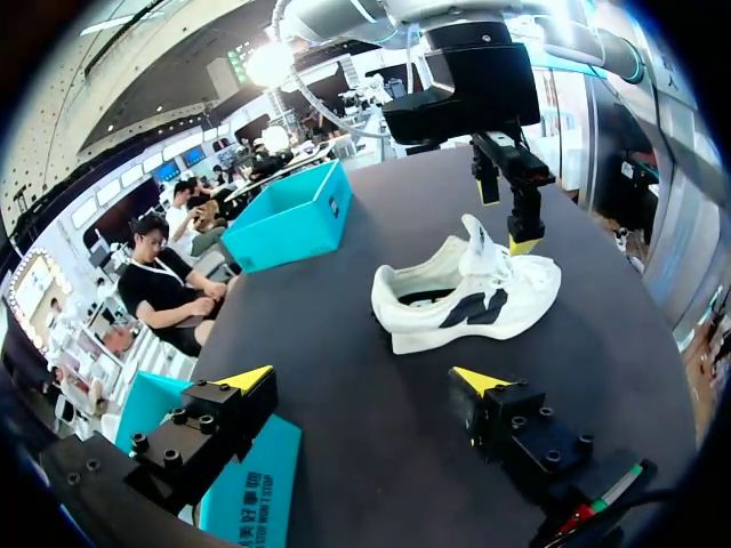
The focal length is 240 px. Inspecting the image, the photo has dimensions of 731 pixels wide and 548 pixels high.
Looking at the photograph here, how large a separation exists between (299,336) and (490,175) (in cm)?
38.5

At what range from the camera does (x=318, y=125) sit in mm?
4270

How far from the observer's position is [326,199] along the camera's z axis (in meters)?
0.567

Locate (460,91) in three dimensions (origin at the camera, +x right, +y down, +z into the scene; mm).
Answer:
(59, -113, 104)

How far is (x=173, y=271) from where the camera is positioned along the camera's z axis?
1080 mm

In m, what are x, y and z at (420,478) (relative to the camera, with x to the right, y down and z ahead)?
(0.065, 0.225, 0.198)

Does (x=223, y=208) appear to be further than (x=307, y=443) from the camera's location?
Yes

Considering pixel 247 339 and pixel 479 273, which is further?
pixel 247 339

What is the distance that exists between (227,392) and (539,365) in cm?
33.6

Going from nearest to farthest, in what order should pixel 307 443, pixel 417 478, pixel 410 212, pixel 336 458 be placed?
1. pixel 417 478
2. pixel 336 458
3. pixel 307 443
4. pixel 410 212

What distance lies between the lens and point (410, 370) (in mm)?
309

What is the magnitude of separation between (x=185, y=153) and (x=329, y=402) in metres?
7.685

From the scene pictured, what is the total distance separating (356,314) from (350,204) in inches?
18.35

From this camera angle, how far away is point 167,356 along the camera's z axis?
177.4 centimetres

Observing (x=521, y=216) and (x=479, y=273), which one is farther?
(x=479, y=273)

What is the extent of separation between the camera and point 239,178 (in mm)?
2368

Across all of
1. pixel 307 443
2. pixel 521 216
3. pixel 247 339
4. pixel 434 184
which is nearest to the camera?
pixel 521 216

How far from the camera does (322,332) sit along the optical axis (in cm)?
40.8

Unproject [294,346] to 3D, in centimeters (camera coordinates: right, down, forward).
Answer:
(-12.3, 11.9, 40.6)

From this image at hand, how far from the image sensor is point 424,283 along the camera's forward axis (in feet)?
1.097

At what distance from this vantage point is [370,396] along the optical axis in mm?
299

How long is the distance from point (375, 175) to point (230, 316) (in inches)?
29.29

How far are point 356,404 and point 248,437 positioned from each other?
25.1 centimetres
